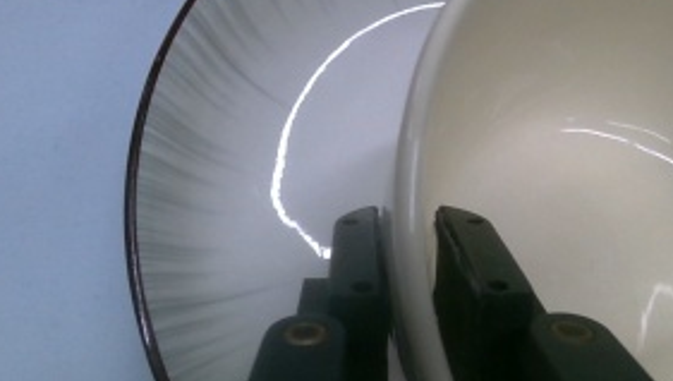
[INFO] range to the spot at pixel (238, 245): 11.5 centimeters
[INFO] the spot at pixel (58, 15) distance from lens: 13.8 centimeters
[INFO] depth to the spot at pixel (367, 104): 13.6 centimeters
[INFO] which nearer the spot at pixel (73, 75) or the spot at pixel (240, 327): the spot at pixel (240, 327)
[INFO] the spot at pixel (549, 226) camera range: 12.3 centimeters
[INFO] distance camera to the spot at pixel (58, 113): 13.0 centimeters
